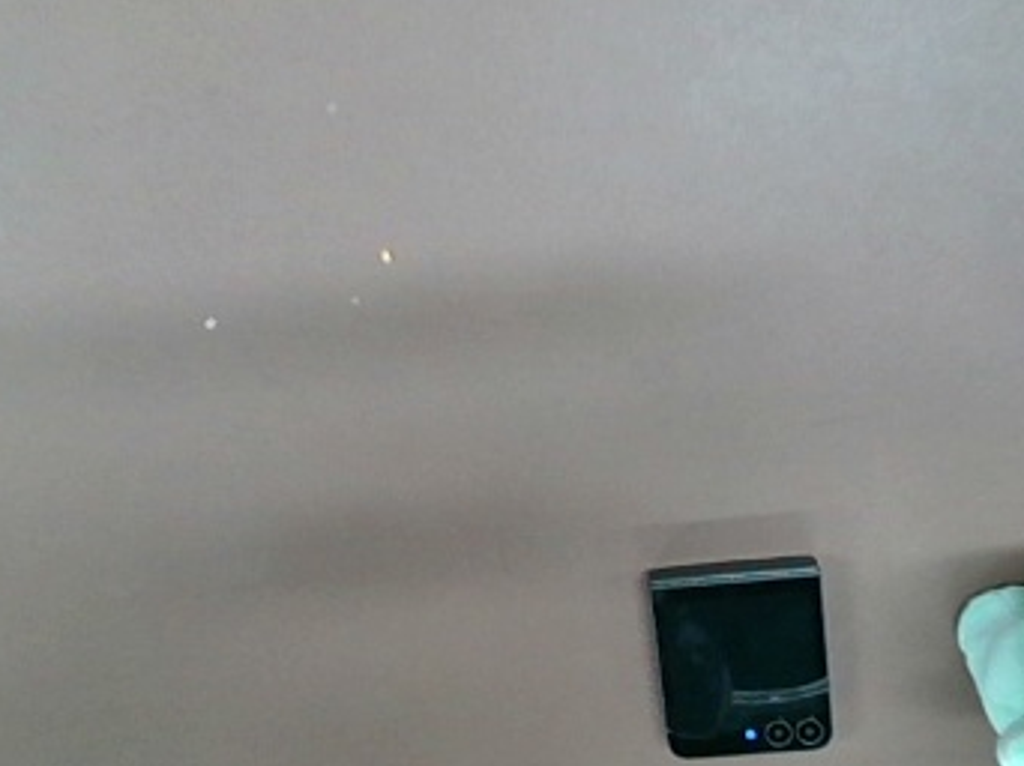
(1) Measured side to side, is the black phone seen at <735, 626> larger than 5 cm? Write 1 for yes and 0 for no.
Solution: 1
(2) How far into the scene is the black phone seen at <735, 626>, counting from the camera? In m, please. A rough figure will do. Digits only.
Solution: 0.49
